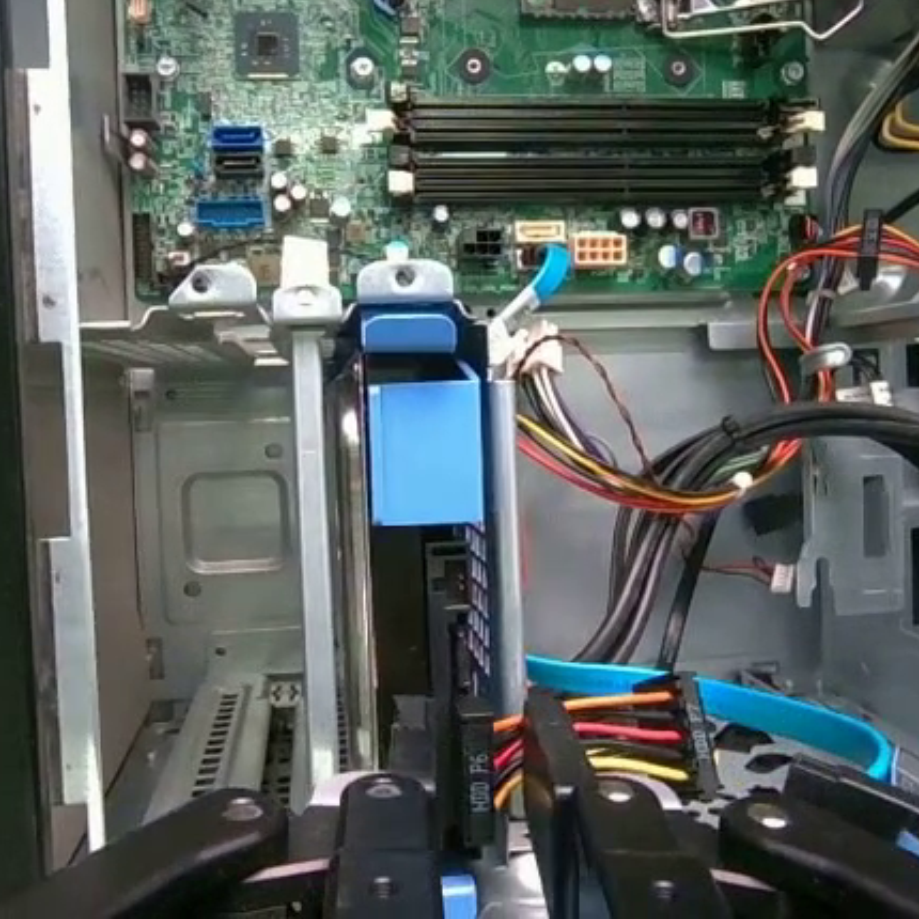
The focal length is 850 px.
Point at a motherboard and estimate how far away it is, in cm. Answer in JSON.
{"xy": [439, 73], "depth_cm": 29.9}
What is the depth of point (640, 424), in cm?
32.1
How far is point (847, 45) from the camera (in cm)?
32.2
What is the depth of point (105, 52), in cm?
26.6
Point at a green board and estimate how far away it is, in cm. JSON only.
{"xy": [473, 9], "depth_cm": 30.0}
